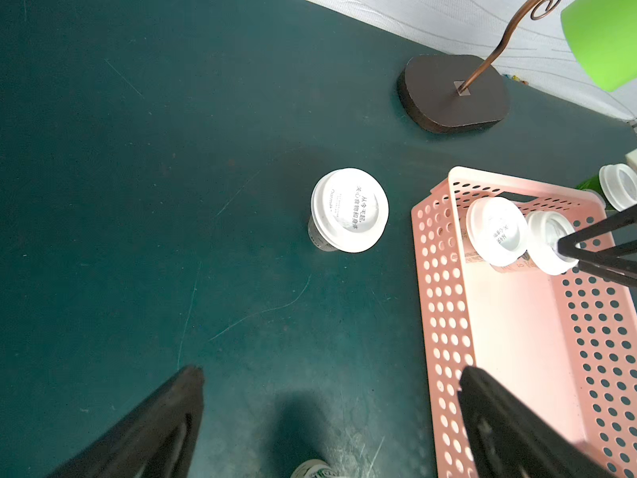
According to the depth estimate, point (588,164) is 18.9 inches from the camera.
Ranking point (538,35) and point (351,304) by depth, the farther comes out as point (538,35).
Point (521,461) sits 2.7 inches from the camera.
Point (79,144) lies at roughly 10.1 inches from the camera.
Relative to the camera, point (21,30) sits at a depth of 10.5 inches.
